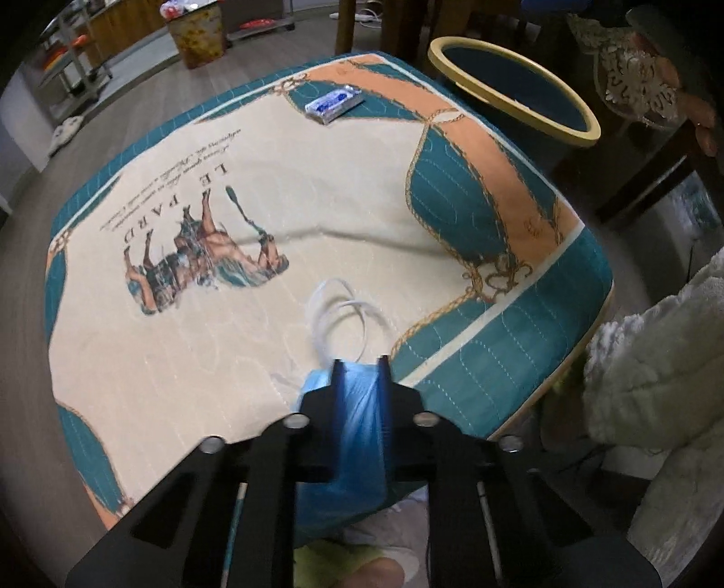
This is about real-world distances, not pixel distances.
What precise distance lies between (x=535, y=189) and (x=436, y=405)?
0.651 feet

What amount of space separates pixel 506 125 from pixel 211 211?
304 mm

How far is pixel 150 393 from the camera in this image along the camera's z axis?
13.5 centimetres

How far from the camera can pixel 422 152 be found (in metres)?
0.21

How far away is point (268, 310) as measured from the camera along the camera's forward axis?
159 millimetres

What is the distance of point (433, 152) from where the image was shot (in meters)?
0.21

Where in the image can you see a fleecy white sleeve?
(643, 389)

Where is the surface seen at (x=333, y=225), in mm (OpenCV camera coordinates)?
(-19, -49, 179)

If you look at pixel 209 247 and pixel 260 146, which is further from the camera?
pixel 260 146

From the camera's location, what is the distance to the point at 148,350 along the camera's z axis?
145mm

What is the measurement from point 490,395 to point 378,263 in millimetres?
105

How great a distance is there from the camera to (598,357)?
245 mm

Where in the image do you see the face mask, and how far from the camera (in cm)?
(358, 407), 10.1 cm

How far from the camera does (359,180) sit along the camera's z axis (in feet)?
0.63

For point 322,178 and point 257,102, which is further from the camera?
point 257,102

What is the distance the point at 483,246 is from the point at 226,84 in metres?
0.94

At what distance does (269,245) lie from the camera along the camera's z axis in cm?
17.3

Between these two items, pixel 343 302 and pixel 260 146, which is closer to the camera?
pixel 343 302

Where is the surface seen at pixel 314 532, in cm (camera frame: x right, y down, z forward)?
(-2.7, 13.2, 11.5)

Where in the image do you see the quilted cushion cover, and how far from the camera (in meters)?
[317, 190], 0.189 meters
